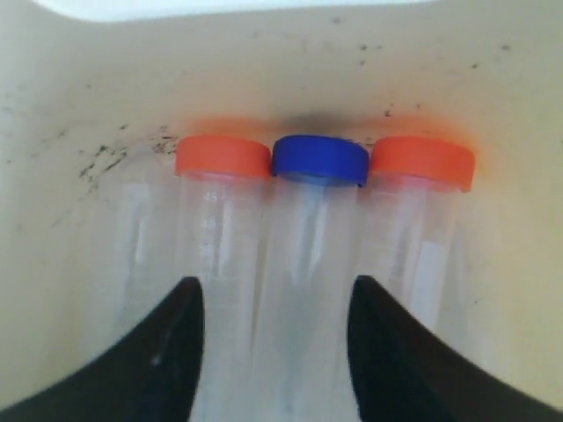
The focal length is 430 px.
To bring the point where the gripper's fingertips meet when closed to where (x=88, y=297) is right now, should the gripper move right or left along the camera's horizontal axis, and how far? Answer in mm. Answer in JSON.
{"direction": "left", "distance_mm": 72}

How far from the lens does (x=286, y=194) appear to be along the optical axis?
6.01 inches

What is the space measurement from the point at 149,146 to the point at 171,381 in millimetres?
103

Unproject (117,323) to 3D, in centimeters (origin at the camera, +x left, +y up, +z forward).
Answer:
(6.1, -4.9, 16.3)

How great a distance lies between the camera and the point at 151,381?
7.0cm

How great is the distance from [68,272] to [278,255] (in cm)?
7.9

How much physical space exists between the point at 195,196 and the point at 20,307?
0.07m

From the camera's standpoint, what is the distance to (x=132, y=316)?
162 millimetres

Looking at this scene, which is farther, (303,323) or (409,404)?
(303,323)

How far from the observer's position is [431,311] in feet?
0.49

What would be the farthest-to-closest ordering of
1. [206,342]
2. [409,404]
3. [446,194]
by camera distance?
1. [446,194]
2. [206,342]
3. [409,404]

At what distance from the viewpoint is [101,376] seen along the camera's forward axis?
70mm

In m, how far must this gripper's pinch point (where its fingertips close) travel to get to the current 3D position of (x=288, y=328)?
0.03

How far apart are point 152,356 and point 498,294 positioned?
4.96 inches

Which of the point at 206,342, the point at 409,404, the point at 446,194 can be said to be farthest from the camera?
the point at 446,194

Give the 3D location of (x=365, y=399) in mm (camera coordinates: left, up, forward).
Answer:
(-18, -44, 93)

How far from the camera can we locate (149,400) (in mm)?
66

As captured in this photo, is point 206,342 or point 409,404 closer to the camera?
point 409,404

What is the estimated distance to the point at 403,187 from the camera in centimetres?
14.9

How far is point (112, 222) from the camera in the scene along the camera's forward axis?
0.17 metres

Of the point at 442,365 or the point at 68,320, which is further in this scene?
the point at 68,320

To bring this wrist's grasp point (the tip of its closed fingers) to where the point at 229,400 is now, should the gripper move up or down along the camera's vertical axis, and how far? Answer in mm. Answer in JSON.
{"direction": "down", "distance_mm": 40}

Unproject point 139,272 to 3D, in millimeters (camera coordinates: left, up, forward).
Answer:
(52, -30, 161)

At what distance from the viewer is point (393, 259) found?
0.496ft

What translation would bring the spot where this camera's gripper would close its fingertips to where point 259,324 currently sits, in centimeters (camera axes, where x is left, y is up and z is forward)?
(0.7, -1.4, 3.0)

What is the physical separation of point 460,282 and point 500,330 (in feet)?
0.07

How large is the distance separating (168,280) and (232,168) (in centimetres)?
5.4
